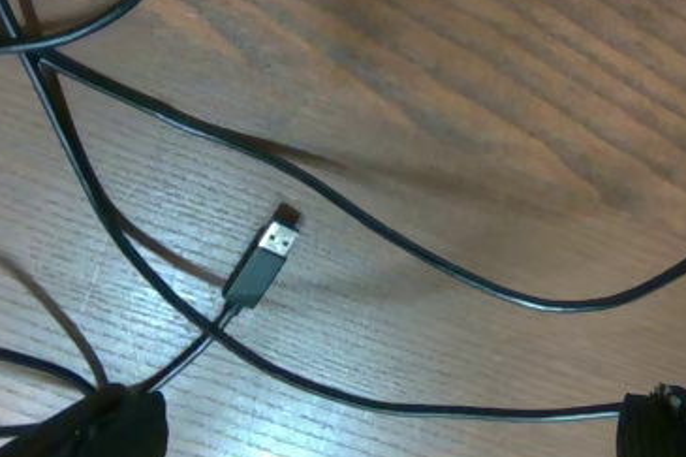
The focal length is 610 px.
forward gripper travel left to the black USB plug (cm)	13.9
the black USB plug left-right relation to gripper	left
